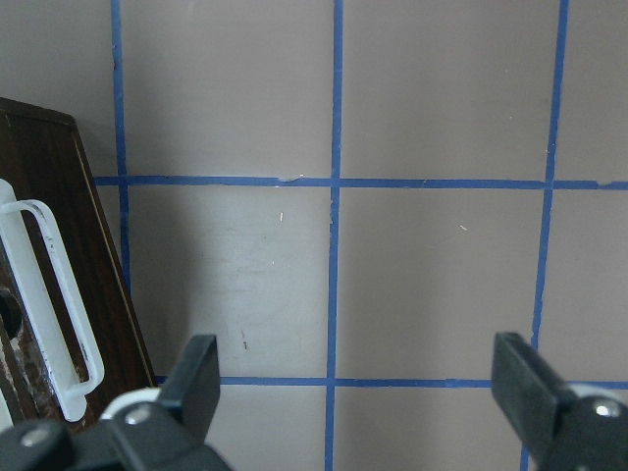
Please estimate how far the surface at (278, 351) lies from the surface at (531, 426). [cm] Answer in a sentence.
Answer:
The actual distance between the surface at (278, 351) and the surface at (531, 426) is close to 43.6 cm.
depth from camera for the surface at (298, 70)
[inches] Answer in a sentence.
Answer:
The distance from the camera to the surface at (298, 70) is 19.3 in.
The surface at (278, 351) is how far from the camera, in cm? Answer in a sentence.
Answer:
In this image, the depth of the surface at (278, 351) is roughly 53.3 cm.
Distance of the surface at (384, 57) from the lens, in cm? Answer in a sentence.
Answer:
The surface at (384, 57) lies at roughly 48.7 cm from the camera.
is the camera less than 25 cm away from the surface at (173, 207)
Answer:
no
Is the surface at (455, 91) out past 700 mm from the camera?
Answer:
no
